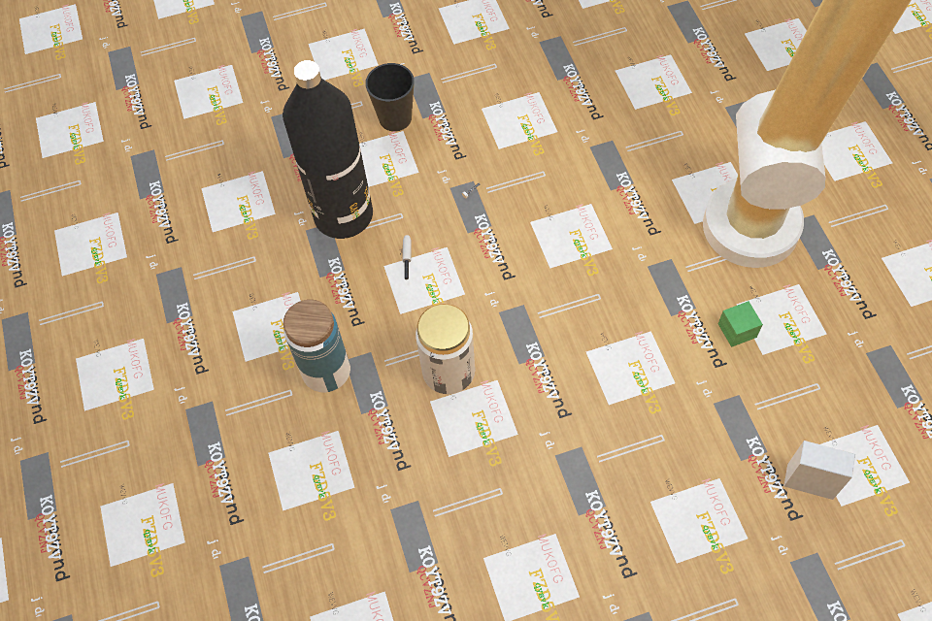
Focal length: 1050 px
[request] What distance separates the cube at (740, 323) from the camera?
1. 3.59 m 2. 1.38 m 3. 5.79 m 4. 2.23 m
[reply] 2.
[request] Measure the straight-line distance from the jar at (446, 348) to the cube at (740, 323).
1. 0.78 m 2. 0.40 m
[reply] 2.
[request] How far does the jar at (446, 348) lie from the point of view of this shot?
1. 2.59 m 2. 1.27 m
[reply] 2.
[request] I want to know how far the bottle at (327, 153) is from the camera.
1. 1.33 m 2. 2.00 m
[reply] 1.
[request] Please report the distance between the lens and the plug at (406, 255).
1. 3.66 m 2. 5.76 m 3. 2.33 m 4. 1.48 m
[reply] 4.
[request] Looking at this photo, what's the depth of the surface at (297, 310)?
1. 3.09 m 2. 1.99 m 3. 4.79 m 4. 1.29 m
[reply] 4.
